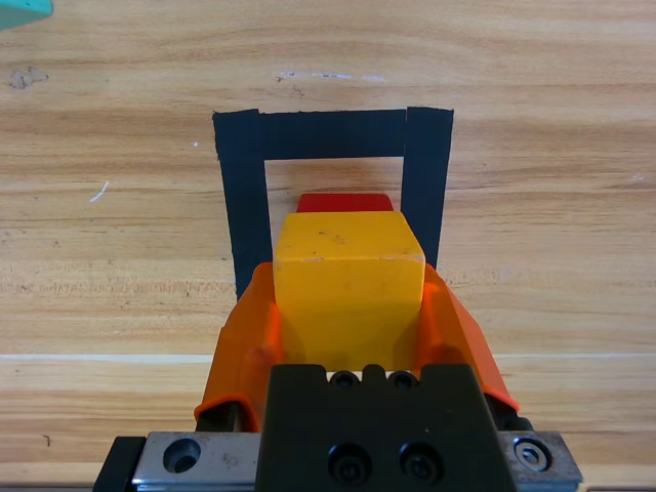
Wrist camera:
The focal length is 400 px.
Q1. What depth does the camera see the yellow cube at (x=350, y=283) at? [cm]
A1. 11.4 centimeters.

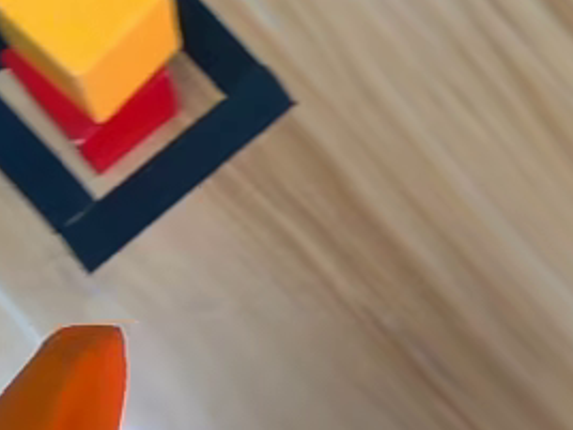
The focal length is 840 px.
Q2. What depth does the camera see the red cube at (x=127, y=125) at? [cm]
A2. 30.2 centimeters.

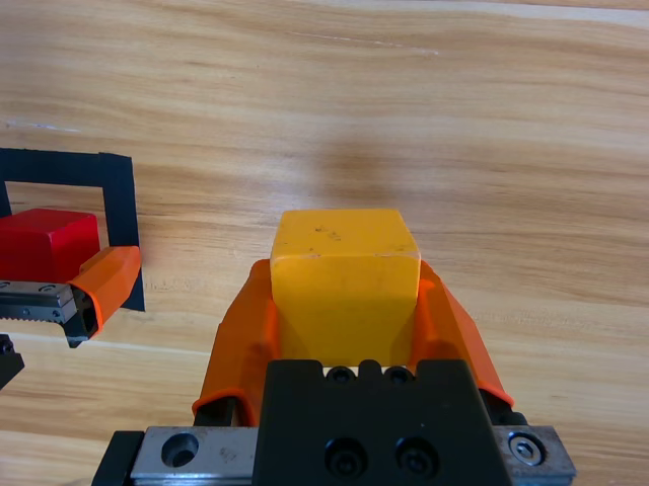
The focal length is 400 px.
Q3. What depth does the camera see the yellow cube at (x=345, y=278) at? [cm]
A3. 11.5 centimeters.

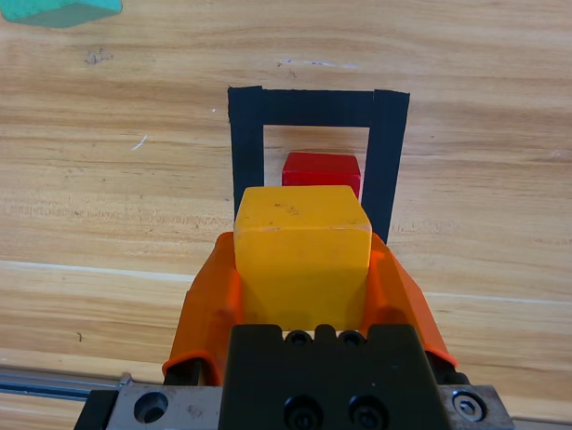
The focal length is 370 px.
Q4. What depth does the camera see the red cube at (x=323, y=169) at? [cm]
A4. 18.5 centimeters.

